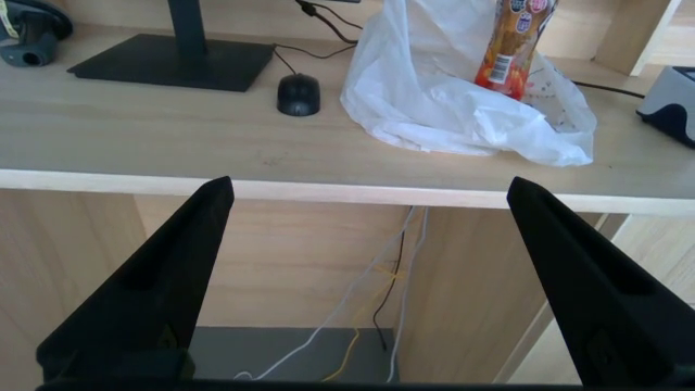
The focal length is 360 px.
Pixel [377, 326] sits 1.236 metres from the camera.
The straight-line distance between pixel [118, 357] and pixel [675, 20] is 1.039 metres.
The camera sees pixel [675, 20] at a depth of 0.724 metres.
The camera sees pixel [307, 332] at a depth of 1.233 metres.
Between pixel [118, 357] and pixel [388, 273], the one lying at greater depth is pixel [388, 273].
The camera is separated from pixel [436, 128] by 0.357 metres.
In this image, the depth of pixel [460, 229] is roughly 0.705 metres.
